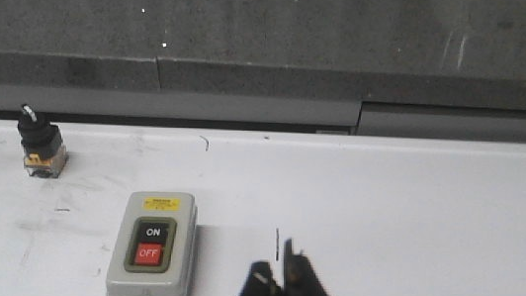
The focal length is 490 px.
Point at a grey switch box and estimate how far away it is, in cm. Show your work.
Location: (149, 273)
Endpoints: (114, 251), (191, 260)
Apparent size = sqrt((191 - 114)^2 + (260 - 251)^2) = 78 px
Physical size: about 5.9 cm
Depth = focal length * physical size / apparent size = 490 * 5.9 / 78 = 37.1 cm
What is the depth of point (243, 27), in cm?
56.1
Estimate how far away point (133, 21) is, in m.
0.556
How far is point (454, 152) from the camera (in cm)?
56.1
